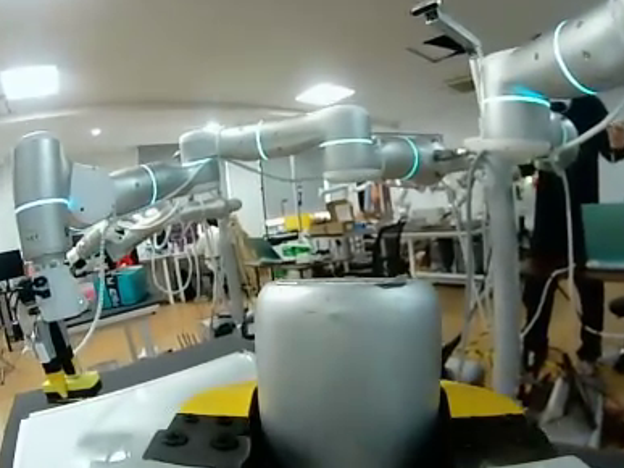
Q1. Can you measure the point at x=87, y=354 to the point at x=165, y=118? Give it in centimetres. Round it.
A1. 299 centimeters or so.

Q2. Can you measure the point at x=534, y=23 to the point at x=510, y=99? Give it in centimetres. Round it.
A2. 298 centimeters or so.

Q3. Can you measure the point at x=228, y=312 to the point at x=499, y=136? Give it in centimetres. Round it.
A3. 238 centimeters or so.

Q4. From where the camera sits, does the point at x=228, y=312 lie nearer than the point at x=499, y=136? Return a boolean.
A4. false

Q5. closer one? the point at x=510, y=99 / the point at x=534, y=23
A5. The point at x=510, y=99 is nearer the lens.

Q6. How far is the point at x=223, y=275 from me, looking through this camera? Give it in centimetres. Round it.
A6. About 243 centimeters.

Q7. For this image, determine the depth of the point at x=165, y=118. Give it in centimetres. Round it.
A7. 405 centimeters from the camera.

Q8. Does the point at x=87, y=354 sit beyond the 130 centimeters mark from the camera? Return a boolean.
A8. true

